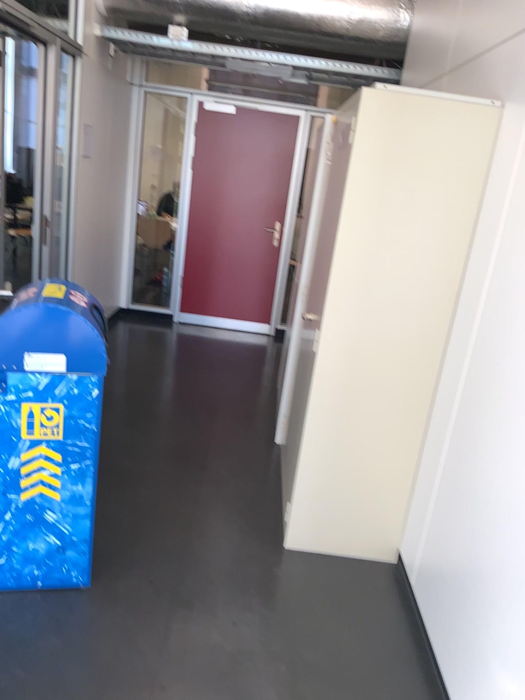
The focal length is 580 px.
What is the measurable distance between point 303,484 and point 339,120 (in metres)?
1.53

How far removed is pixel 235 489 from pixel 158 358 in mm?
1984

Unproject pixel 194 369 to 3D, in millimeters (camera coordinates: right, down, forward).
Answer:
(-552, 168, 4621)

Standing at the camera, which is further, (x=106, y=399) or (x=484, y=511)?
(x=106, y=399)

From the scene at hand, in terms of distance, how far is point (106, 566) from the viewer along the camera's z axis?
7.57 ft

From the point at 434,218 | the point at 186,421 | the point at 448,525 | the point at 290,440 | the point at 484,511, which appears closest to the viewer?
the point at 484,511

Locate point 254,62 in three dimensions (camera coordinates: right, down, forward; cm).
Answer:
(-7, -202, 414)

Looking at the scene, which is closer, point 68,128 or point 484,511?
point 484,511

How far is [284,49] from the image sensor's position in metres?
4.09

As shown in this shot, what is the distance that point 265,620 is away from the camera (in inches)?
84.3

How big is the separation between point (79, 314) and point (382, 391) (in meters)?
1.22

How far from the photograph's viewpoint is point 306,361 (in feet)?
8.30

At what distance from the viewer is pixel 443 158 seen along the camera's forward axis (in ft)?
6.94

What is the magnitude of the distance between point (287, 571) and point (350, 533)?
0.34 metres

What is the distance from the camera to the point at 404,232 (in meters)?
2.20

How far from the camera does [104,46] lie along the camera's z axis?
4.18 meters

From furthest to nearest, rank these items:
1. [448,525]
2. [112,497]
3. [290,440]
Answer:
1. [290,440]
2. [112,497]
3. [448,525]

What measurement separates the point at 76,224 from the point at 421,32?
2610mm

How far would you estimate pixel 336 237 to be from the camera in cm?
221

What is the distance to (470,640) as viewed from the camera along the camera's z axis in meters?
1.72

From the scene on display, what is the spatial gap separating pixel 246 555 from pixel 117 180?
11.4 feet

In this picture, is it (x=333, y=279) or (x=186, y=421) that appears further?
(x=186, y=421)

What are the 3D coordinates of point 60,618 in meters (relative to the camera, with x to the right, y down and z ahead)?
(-0.71, 0.94, 2.03)
